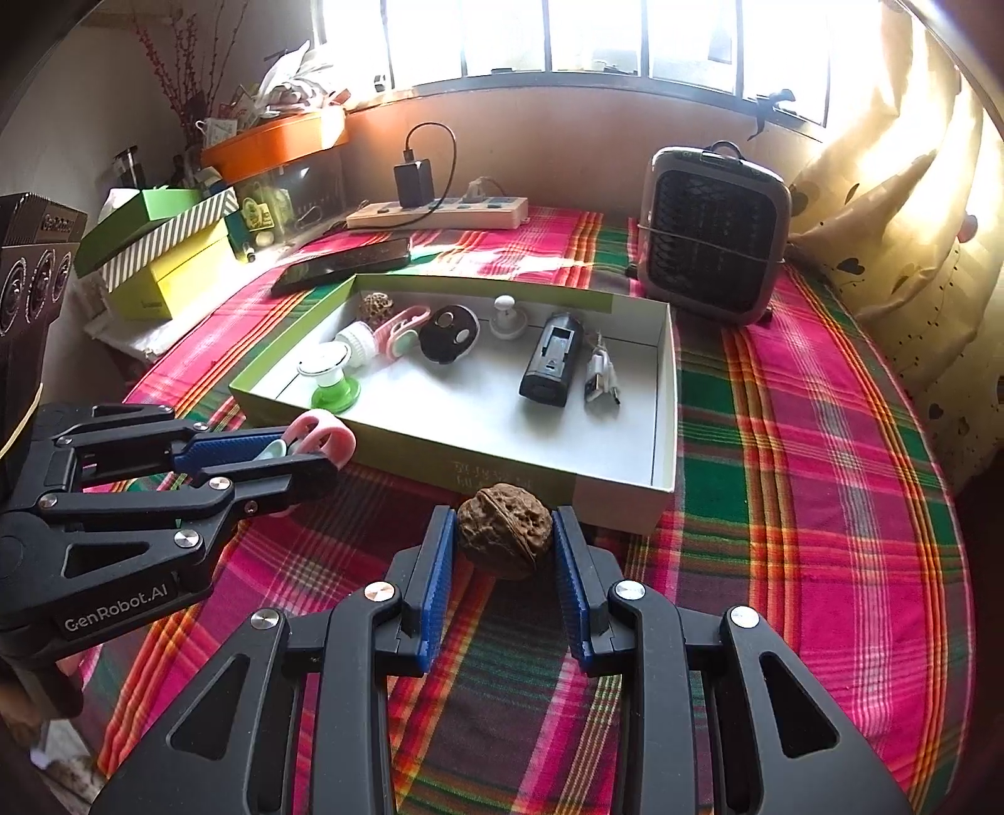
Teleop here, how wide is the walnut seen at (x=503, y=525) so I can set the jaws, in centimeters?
about 2.9cm
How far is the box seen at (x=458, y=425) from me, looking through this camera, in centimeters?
about 20.8cm
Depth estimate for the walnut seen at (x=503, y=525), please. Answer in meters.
about 0.107m
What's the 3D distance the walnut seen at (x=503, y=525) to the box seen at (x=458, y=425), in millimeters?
about 108mm
